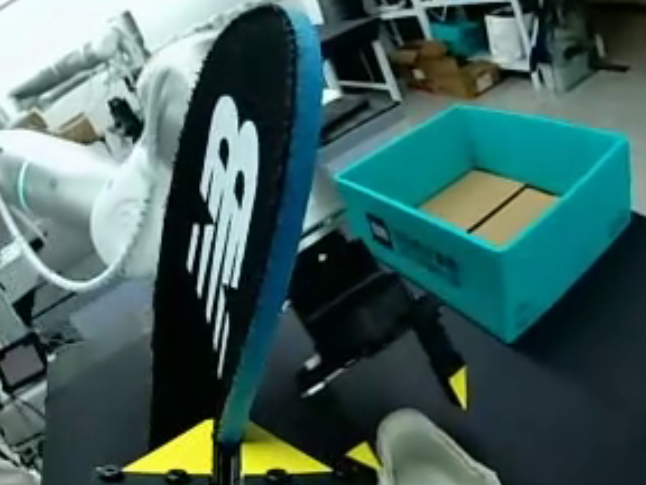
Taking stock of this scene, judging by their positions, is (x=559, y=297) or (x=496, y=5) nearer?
(x=559, y=297)

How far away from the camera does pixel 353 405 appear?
55.0cm

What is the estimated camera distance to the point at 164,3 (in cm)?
406.7

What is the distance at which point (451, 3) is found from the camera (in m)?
3.449

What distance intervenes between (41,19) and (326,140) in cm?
391.7

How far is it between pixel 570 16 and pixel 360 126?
2586 mm

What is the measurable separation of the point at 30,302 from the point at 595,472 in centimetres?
268.3

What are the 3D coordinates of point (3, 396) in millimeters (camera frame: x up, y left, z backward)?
(-652, 1299, -1554)

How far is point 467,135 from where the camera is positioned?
856mm

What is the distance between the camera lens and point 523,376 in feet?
1.611

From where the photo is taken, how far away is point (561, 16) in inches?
108.73

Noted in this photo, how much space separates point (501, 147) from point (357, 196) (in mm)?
299

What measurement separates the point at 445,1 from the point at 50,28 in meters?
3.624

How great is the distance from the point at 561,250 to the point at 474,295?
0.124m

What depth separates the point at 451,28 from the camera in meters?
3.559

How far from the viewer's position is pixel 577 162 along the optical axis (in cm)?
64.8

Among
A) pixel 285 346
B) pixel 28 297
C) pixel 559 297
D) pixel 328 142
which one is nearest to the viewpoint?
pixel 559 297

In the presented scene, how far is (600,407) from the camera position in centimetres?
41.5

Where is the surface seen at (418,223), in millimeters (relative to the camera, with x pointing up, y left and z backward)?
(24, -122, -594)

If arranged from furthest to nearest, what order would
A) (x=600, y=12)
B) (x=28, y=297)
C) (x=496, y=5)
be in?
(x=600, y=12) > (x=496, y=5) > (x=28, y=297)

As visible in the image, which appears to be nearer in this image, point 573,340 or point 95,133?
point 573,340

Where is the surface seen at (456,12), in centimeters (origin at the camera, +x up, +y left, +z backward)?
(198.7, -125.1, -370.3)

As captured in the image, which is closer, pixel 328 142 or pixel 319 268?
pixel 319 268
